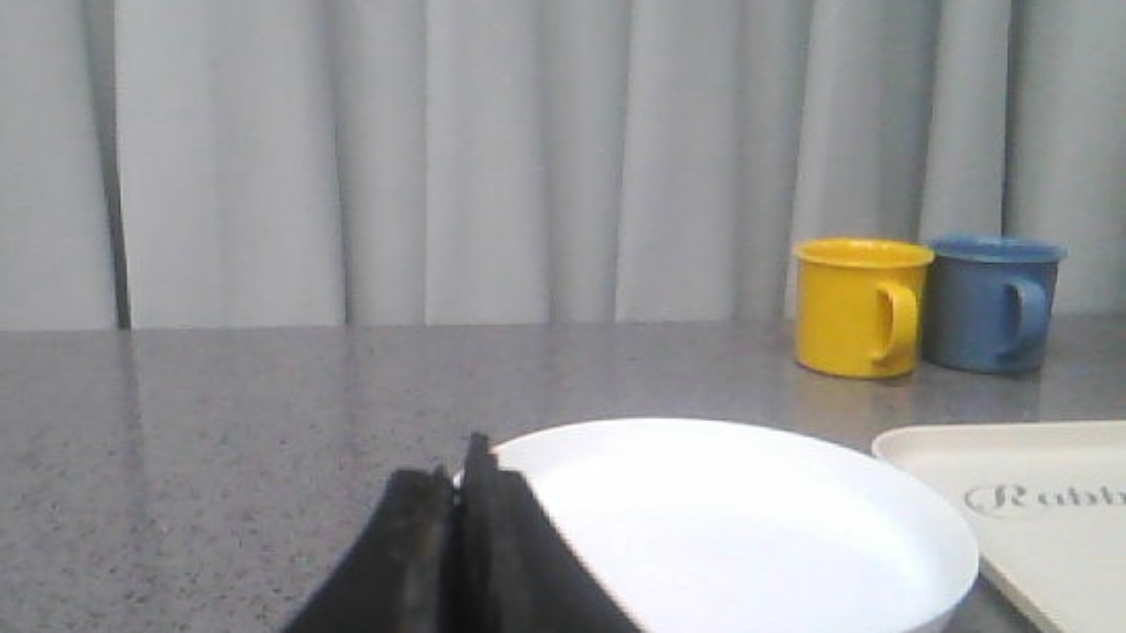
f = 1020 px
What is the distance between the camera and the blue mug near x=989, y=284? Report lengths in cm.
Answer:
I'd estimate 57.6 centimetres.
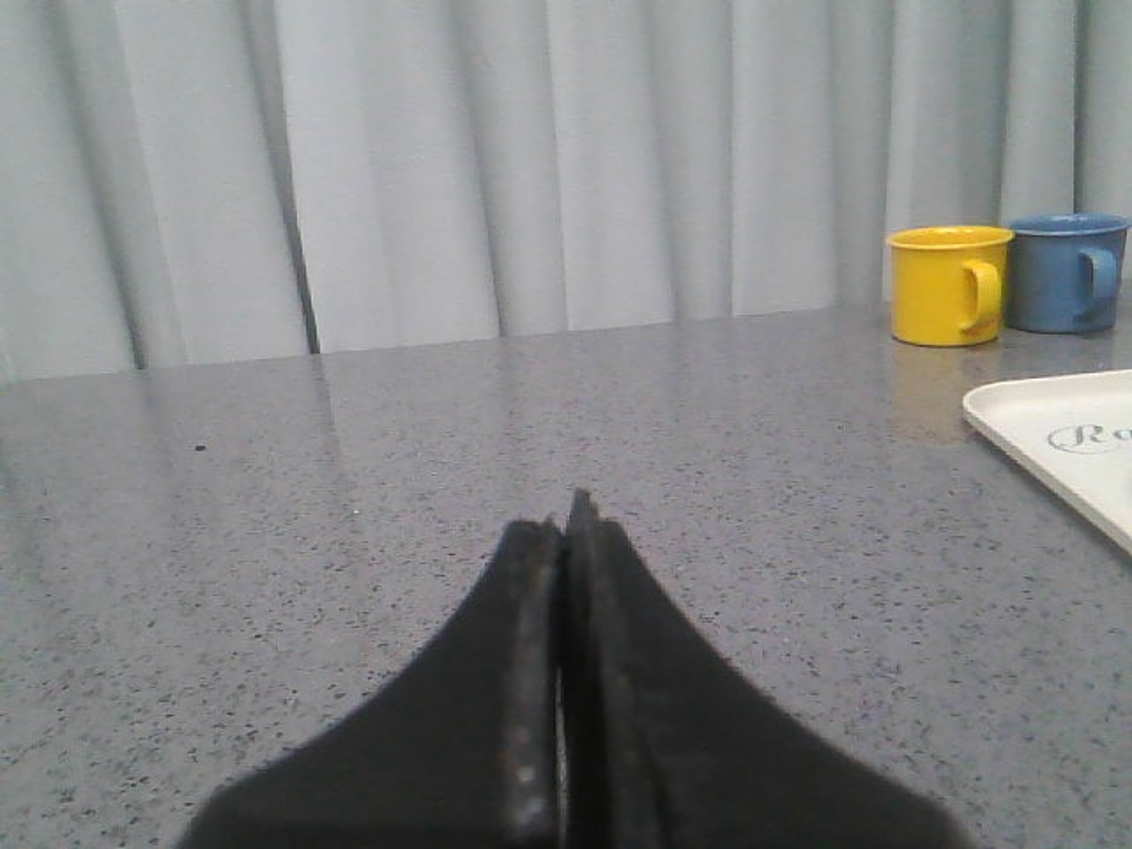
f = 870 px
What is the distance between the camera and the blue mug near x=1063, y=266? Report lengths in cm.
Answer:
I'd estimate 55.2 centimetres.
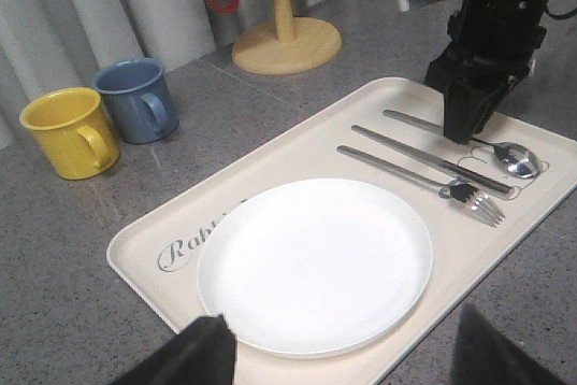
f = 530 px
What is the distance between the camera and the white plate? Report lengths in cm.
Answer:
I'd estimate 42.7 centimetres.
